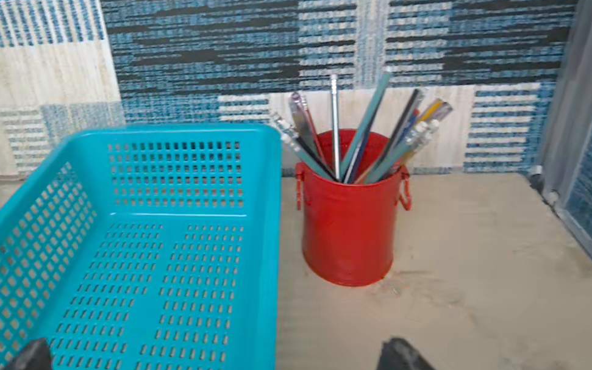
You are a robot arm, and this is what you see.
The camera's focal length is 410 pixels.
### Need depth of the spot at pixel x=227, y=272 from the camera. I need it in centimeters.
45.6 cm.

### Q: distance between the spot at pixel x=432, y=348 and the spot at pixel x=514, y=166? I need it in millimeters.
315 mm.

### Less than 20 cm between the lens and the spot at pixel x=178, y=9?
No.

